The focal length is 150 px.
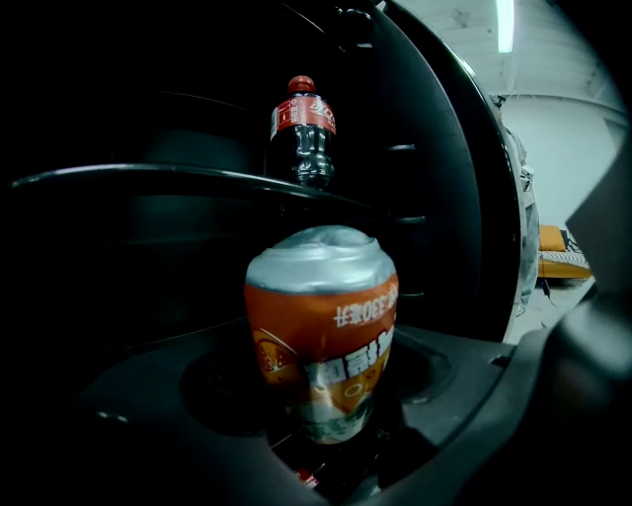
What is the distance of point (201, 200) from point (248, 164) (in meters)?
0.12

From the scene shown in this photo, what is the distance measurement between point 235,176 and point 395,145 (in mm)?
152

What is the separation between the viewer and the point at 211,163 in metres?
0.21

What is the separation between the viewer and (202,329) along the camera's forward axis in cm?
19.1

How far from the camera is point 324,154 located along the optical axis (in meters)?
0.10

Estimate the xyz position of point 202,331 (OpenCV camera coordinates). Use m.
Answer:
(-0.183, 0.127, 0.187)

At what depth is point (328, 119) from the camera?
101 millimetres

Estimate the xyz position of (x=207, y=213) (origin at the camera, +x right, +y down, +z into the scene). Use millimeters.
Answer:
(-180, -63, 209)

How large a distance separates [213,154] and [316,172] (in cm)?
24.8

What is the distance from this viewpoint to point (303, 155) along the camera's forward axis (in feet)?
0.33

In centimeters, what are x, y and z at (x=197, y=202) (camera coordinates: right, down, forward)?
(-19.6, -8.2, 19.9)

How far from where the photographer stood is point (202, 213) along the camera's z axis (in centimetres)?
20.3

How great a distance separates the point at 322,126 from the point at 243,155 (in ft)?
0.77

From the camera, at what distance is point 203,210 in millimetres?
205

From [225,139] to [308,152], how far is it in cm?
25.5

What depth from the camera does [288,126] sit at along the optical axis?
3.71 inches

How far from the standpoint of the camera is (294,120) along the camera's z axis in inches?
3.64
